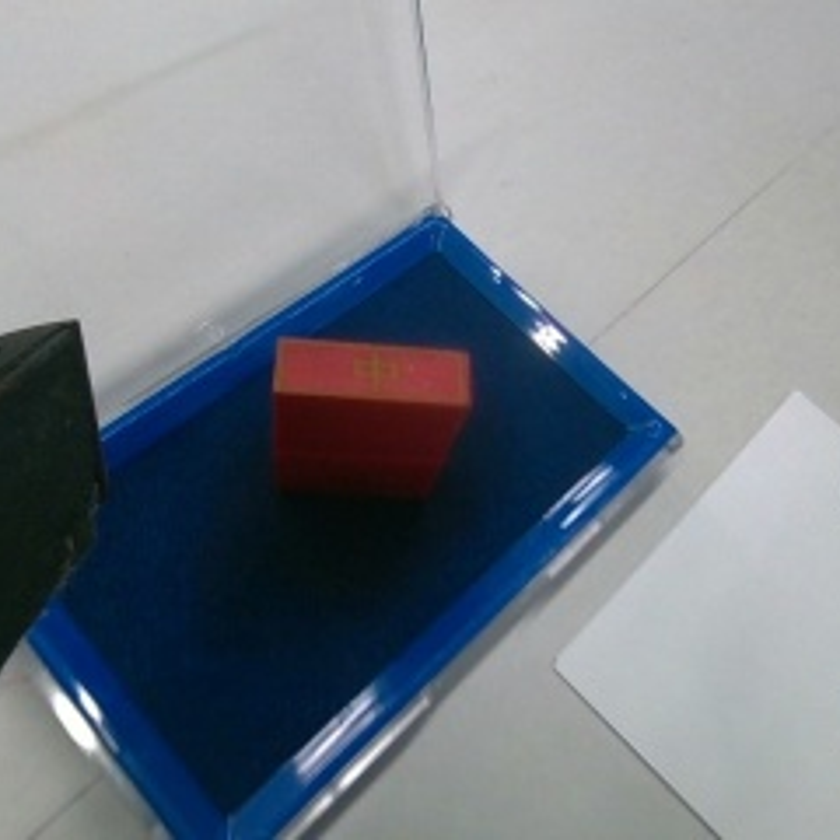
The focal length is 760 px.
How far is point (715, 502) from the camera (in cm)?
18.9
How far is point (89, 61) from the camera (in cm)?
20.3
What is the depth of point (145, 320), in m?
0.187
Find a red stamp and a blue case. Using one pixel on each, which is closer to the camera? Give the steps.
Red stamp: at (369, 418), depth ≈ 13.1 cm
Blue case: at (593, 498), depth ≈ 16.8 cm
Compare the depths: 13.1 < 16.8
Answer: red stamp
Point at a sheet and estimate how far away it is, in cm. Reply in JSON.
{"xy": [803, 701], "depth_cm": 16.9}
